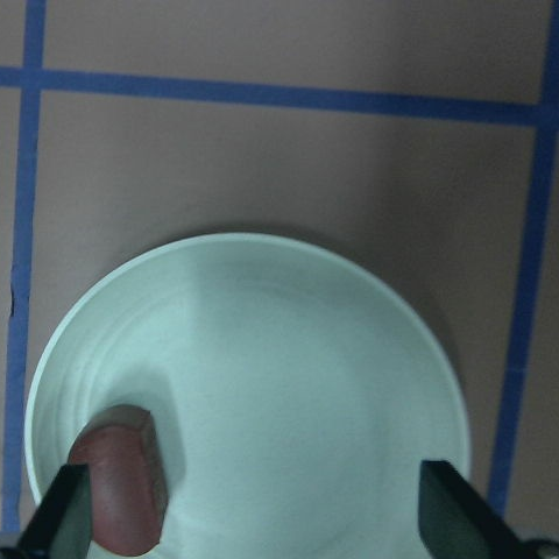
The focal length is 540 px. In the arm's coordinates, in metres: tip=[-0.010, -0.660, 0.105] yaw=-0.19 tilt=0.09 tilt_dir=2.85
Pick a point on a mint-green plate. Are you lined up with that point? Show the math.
Mint-green plate: pixel (297, 389)
Going straight down, the gripper lands at: (254, 379)
Error right in the image ~ 0.021 m
Error up in the image ~ -0.004 m
Image right, in the arm's axes = (cos(yaw), sin(yaw)) = (cos(-0.19), sin(-0.19)) = (0.982, -0.189)
Image up, in the arm's axes = (-sin(yaw), cos(yaw)) = (0.189, 0.982)
Move = error right * image right + error up * image up = 0.021 * (0.982, -0.189) + (-0.004) * (0.189, 0.982) = (0.020, -0.008) m
New position = tip + move = (-0.010, -0.660) + (0.020, -0.008) = (0.010, -0.668) m
Length of the move = sqrt(0.020**2 + (-0.008)**2) = 0.022 m
Lined up (within 0.02 m)? 0.022 >= 0.02, so no
